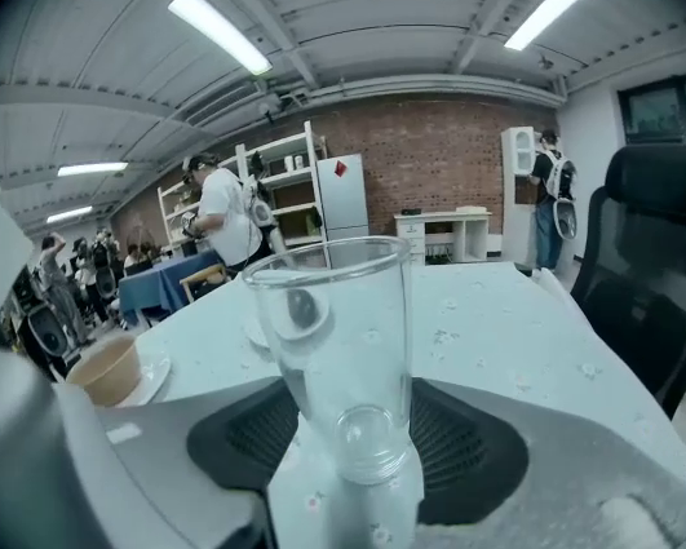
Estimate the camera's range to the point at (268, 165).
The camera is 271.0 centimetres from the point at (268, 165).
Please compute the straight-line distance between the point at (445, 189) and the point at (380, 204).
Looks like 95.5 centimetres.
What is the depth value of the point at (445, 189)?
244.1 centimetres or so.
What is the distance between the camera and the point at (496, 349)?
Approximately 15.2 centimetres.
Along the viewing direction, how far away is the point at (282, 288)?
That's 6.3 centimetres.
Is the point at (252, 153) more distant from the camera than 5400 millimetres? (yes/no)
No.
